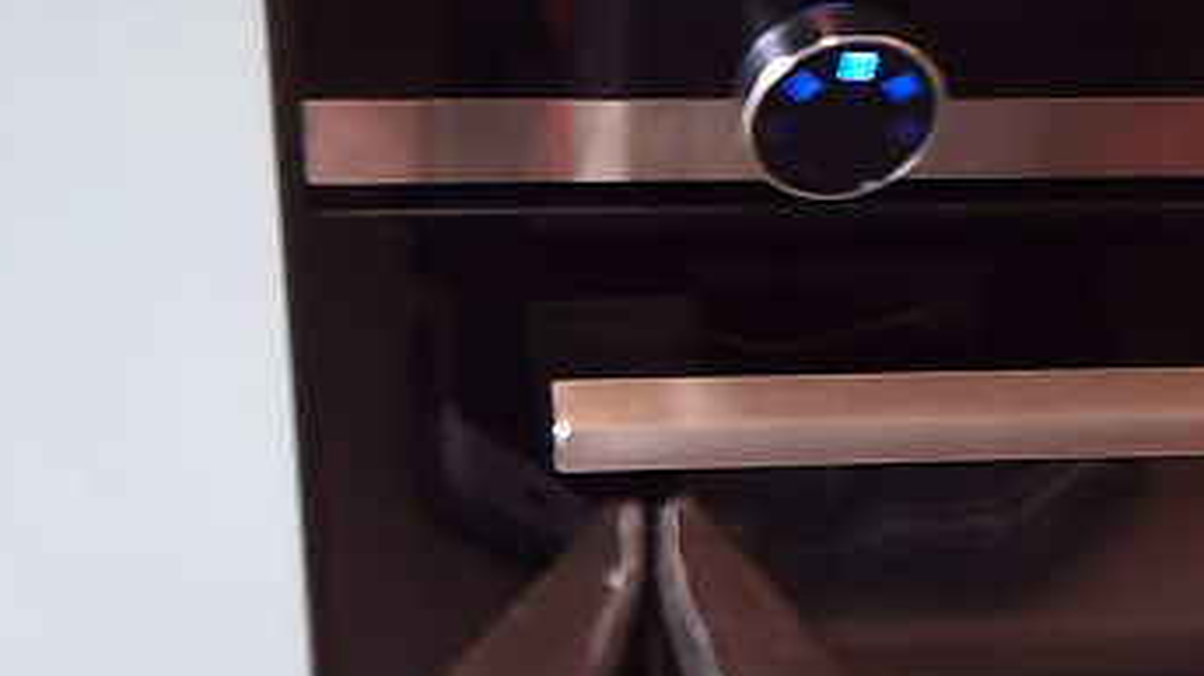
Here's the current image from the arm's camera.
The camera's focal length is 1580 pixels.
Planning a pinch grasp: is the icon-lit knob at [845, 113] narrower than the 0.03 m finger gap? (Y/N)
Answer: N.
